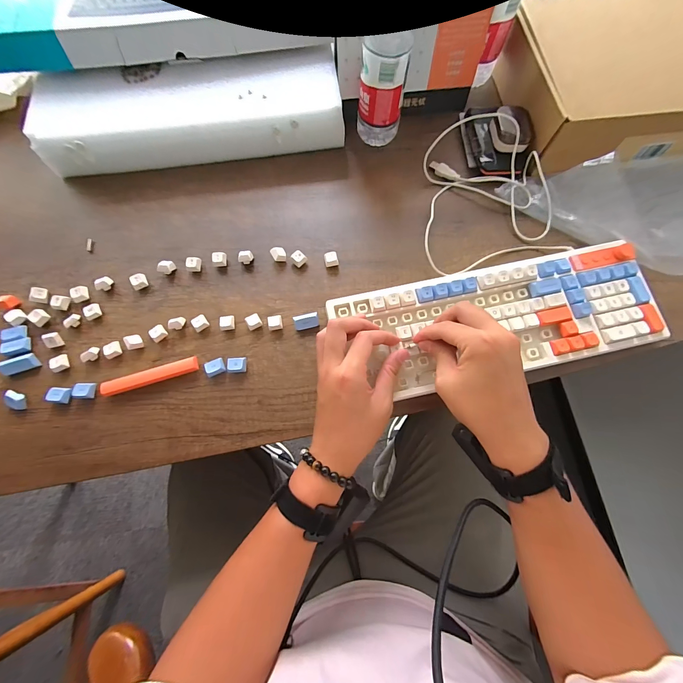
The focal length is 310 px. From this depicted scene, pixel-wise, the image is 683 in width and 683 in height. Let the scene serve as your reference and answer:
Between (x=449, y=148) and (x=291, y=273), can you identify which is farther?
(x=449, y=148)

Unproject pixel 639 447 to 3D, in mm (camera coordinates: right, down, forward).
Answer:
(902, 322, 930)

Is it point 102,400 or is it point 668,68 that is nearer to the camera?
point 102,400

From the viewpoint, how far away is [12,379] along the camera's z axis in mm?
400

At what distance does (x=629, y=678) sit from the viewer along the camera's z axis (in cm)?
25.7

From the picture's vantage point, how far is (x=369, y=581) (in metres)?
0.423

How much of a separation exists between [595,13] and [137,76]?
68.4cm

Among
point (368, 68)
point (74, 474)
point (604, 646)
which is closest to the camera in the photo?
point (604, 646)

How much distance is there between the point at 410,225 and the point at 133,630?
66.1 cm

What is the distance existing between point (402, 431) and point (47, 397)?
0.559 m

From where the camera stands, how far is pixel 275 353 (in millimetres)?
399

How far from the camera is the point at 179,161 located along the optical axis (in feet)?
1.534

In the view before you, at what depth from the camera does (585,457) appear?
1.067 meters

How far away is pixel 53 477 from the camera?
36.6cm

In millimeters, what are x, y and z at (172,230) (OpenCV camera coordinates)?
(-250, -164, 453)

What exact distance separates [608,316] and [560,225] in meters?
0.156

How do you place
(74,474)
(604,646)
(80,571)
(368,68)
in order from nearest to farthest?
(604,646) < (74,474) < (368,68) < (80,571)

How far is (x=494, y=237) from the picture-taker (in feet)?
1.474

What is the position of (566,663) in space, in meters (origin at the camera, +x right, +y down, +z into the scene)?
(0.213, 0.304, 0.291)

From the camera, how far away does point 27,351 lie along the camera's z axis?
397 mm

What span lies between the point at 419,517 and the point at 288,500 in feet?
0.871

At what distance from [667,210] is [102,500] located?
5.130 feet

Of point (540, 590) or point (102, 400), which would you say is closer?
point (540, 590)
